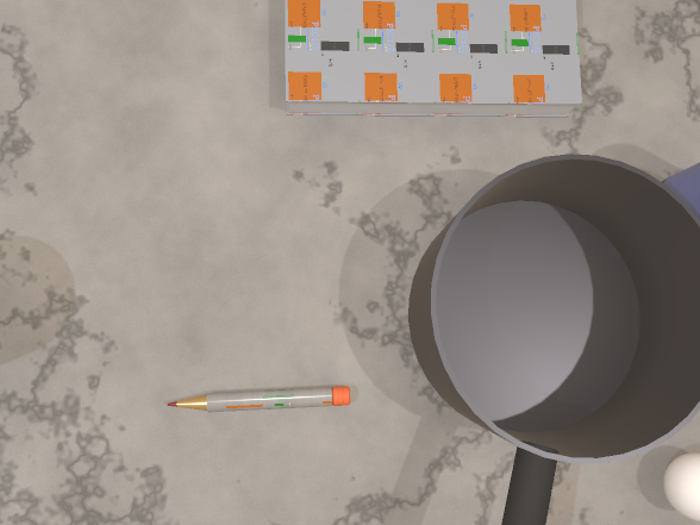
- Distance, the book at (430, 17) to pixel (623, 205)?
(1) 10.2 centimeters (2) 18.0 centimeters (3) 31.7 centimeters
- 2
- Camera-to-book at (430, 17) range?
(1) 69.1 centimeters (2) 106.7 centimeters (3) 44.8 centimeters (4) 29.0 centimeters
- 3
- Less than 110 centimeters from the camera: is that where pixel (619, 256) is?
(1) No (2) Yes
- 2
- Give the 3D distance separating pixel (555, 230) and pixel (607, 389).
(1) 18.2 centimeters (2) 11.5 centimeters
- 2
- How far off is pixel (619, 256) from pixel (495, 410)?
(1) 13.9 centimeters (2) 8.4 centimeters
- 1
